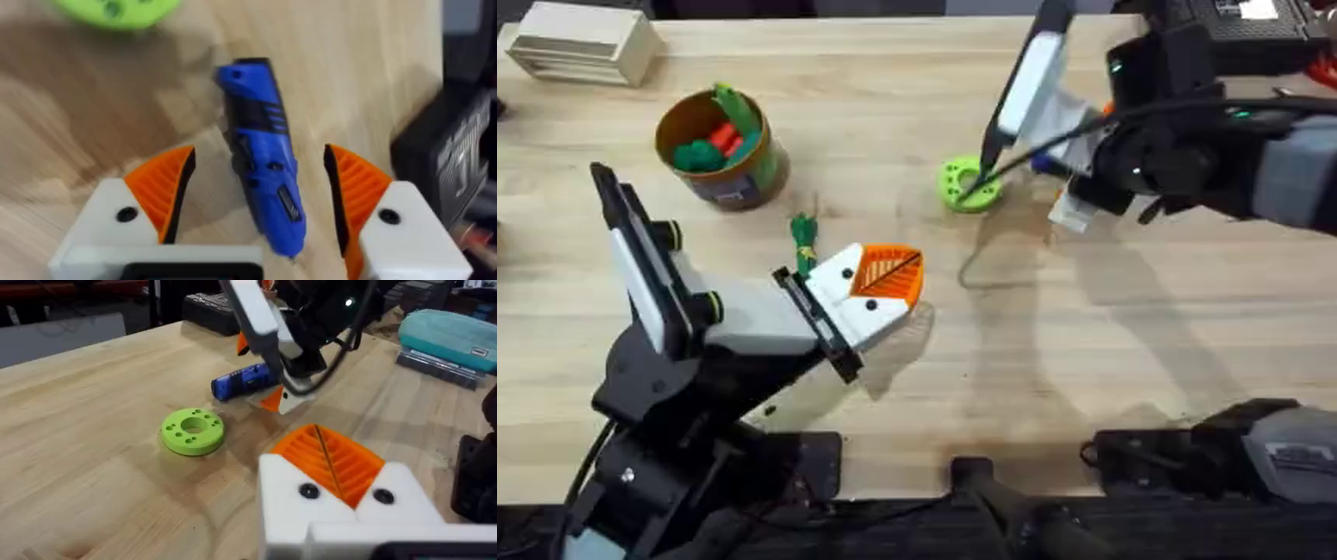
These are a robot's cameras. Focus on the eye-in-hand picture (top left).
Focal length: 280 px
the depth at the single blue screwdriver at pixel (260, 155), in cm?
22.2 cm
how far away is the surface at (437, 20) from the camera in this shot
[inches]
15.2 in
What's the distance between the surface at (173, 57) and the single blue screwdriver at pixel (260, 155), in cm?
9.7 cm
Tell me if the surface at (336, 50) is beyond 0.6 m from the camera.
Nope
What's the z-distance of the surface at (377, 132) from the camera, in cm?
38.0 cm
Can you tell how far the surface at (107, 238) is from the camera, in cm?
10.2 cm
